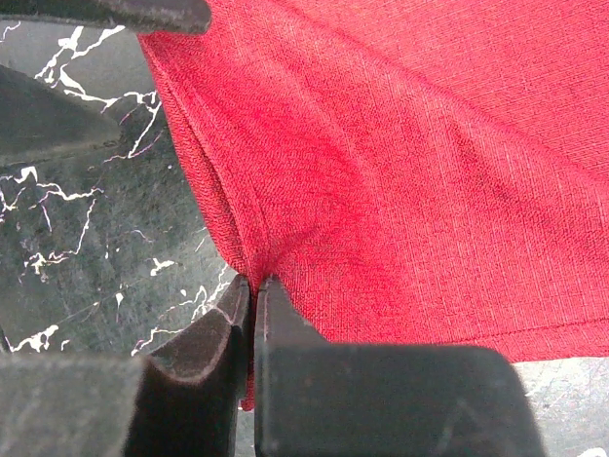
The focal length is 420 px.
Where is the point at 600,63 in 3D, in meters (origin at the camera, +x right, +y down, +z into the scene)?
(0.115, -0.064, 0.171)

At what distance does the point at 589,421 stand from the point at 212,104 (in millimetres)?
203

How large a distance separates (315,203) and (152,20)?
0.086 metres

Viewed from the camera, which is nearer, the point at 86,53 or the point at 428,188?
the point at 428,188

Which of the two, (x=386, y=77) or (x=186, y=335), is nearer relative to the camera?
(x=186, y=335)

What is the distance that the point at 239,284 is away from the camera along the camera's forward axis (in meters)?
0.131

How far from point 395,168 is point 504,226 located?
1.95 inches

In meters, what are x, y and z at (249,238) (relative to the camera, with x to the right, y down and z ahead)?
(-0.019, 0.003, 0.144)

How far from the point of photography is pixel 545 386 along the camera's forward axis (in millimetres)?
186

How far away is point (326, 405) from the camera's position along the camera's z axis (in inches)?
1.23

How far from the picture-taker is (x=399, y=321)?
0.185 m

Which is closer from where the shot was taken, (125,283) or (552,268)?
(552,268)

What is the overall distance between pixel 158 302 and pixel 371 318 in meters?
0.121

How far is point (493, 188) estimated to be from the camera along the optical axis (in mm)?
173

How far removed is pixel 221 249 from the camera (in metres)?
0.147

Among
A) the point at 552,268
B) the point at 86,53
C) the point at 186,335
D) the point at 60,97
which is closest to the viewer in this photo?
the point at 186,335

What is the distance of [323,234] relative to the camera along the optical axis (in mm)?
177

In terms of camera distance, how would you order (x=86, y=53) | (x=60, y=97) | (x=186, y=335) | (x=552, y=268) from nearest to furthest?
(x=186, y=335), (x=552, y=268), (x=60, y=97), (x=86, y=53)

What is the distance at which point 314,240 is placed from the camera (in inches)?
6.83

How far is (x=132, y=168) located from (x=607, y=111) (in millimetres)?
221

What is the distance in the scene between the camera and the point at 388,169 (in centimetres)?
18.5

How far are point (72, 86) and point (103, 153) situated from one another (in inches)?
1.73

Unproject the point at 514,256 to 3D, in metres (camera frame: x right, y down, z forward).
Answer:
(0.085, 0.011, 0.175)
